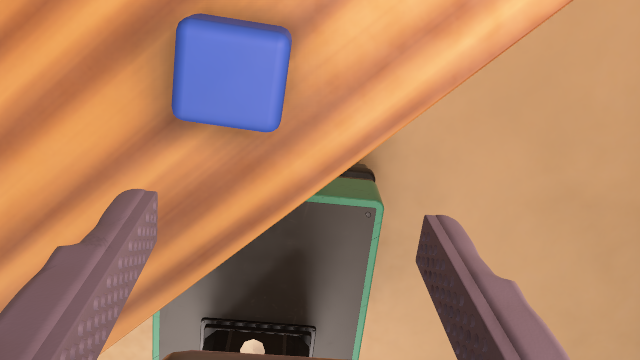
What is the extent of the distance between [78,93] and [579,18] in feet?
3.313

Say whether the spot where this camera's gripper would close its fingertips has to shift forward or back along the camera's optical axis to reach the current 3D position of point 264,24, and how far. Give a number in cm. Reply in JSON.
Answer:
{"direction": "forward", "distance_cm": 16.0}

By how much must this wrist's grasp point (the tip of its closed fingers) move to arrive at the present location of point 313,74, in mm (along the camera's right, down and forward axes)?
(5, -83, 185)

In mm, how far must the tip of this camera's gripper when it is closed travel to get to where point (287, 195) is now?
216

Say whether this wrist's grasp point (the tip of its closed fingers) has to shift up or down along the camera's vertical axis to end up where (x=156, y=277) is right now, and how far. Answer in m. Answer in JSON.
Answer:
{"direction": "down", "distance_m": 0.058}

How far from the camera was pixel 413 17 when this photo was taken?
342 mm

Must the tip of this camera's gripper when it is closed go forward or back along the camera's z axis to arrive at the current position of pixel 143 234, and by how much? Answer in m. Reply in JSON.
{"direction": "back", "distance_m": 0.022}

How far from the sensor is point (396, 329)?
1320 mm

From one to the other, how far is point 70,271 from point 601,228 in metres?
1.320

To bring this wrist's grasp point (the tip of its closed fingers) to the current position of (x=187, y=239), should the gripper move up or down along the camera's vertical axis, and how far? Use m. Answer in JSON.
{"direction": "down", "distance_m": 0.029}

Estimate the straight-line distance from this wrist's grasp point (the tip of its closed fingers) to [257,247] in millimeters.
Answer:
802

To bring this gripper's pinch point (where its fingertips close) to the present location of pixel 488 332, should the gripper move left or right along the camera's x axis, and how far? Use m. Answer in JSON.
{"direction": "right", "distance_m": 0.044}

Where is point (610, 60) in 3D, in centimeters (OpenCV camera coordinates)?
(58.7, -24.2, 109.7)

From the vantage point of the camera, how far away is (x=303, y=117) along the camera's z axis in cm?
36.3

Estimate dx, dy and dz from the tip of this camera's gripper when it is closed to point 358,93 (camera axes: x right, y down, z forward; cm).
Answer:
(3.4, -7.2, 19.0)

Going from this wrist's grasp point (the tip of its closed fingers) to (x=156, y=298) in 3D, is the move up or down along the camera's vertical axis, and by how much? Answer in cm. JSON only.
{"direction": "down", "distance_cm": 7.5}

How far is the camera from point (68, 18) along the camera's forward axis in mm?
336

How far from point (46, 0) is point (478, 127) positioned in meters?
0.951

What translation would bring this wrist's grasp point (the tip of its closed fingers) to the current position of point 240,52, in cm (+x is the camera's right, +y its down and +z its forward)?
(-3.5, -8.6, 13.5)

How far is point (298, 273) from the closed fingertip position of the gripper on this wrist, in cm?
82.5
